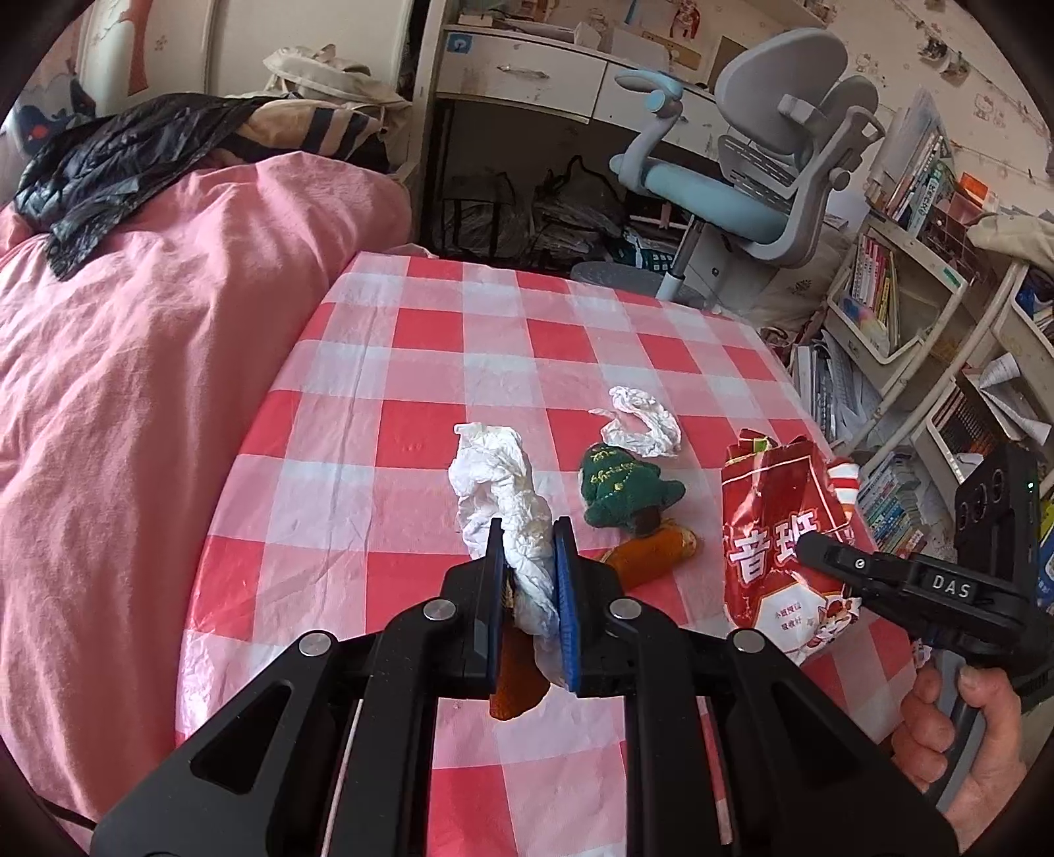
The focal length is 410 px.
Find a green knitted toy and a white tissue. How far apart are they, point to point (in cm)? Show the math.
Green knitted toy: at (624, 492), depth ≈ 21.3 cm
White tissue: at (492, 480), depth ≈ 13.2 cm
Offset in the image plane ≈ 6.7 cm
Depth offset = 21.3 - 13.2 = 8.1 cm
Straight-line distance = √(offset in the image plane² + depth offset²) = √(6.7² + 8.1²) = 10.5 cm
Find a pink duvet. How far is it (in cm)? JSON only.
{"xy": [192, 370], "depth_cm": 19.2}
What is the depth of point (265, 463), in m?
0.200
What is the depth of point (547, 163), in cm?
131.5
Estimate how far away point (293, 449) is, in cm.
21.3
